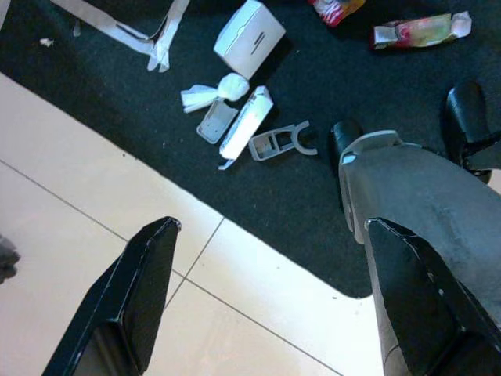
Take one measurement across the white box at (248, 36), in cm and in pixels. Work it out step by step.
Physical size ≈ 8.9 cm
Endpoints: (228, 21), (269, 53)
Size in pixels = √((269 - 228)² + (53 - 21)²) = 52 px
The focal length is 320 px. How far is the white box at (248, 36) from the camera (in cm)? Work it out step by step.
Depth = focal length × physical size / size in pixels = 320 × 8.9 / 52 = 54.8 cm
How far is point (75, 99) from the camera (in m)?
0.64
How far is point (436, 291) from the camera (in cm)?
7.2
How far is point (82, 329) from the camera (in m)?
0.06
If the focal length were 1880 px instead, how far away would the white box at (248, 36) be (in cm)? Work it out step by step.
Depth = focal length × physical size / size in pixels = 1880 × 8.9 / 52 = 321.8 cm
